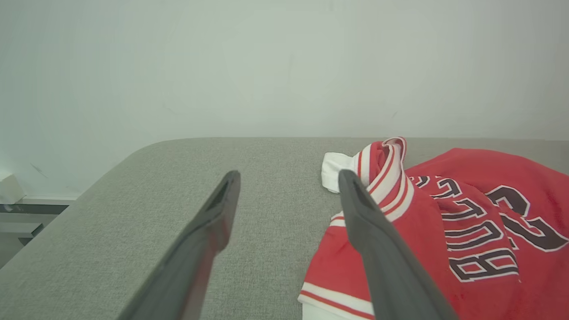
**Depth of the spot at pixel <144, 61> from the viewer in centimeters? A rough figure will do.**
57 centimeters

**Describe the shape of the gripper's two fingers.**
The two fingers are long and narrow with rounded tips.

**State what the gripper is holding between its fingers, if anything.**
The gripper isn't holding anything; the space between its fingers is empty.

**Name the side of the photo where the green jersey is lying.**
There is no green jersey; the one on the right side of the photo is red with white trim.

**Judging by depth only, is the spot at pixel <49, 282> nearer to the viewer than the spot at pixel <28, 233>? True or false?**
true

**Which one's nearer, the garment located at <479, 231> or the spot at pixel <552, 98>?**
the garment located at <479, 231>

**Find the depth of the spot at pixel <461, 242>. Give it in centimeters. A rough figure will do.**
23 centimeters

